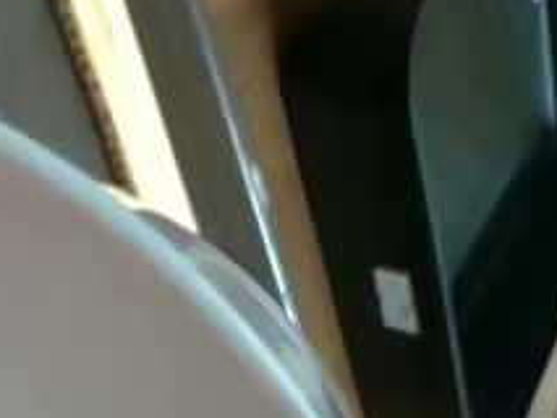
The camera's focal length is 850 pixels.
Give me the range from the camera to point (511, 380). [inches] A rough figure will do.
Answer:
approx. 13 inches
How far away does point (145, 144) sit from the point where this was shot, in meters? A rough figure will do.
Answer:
approx. 0.18 meters
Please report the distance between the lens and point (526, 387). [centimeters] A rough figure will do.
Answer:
approx. 34 centimeters
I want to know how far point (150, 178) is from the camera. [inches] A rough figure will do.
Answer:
approx. 7 inches
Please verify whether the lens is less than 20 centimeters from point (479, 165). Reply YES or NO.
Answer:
NO
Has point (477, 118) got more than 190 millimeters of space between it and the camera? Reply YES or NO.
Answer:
YES
